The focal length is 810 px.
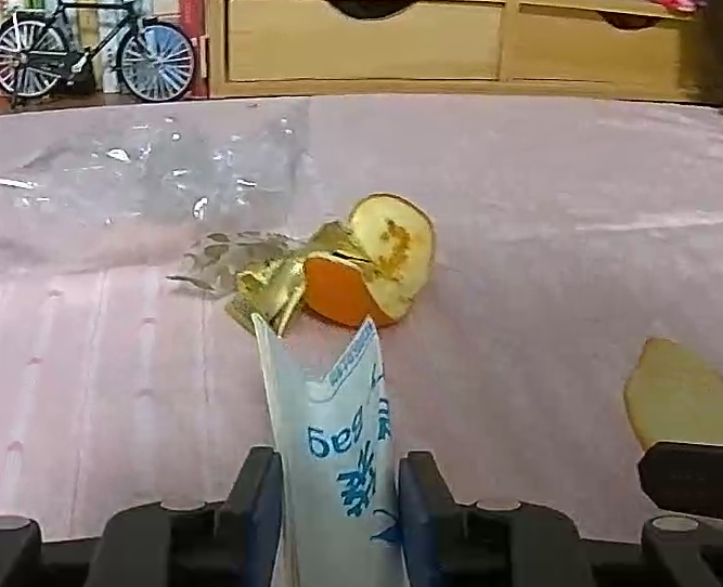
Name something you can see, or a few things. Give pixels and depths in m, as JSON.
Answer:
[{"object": "white packet", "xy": [346, 513], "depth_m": 0.147}]

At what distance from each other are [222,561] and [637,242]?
0.36 m

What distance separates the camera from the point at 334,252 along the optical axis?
32.5 centimetres

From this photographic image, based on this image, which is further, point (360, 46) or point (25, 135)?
point (360, 46)

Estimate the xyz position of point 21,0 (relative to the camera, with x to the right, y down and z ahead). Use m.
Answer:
(-0.280, -0.241, 0.596)

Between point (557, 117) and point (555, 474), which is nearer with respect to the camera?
point (555, 474)

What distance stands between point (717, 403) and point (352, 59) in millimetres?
503

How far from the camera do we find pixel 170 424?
269mm

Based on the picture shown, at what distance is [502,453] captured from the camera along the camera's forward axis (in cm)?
26.5

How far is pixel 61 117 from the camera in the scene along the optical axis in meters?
0.57

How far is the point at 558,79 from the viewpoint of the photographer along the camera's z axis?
0.69 metres

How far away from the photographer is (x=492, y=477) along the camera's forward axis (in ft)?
0.84

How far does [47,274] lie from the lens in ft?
1.15

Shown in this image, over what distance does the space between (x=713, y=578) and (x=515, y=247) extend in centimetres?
32.6

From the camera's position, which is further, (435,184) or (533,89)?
(533,89)

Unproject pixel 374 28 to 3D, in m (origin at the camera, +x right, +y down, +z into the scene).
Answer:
(0.011, -0.218, 0.643)

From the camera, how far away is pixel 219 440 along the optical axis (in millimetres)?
263

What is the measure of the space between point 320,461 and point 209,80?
0.53 meters
